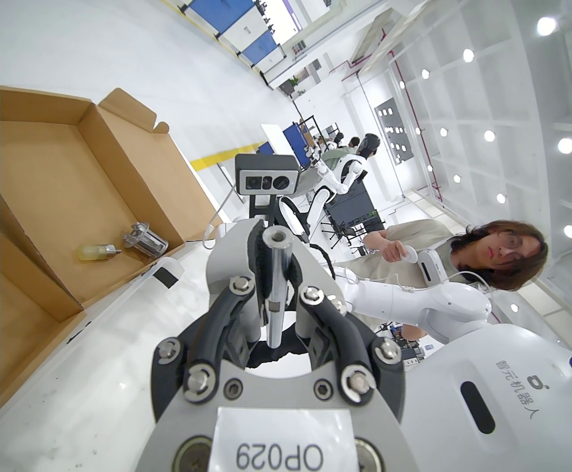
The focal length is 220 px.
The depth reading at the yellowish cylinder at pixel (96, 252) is 1ft.
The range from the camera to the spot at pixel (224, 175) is 7ft.
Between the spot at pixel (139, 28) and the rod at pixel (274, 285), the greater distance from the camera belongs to the spot at pixel (139, 28).
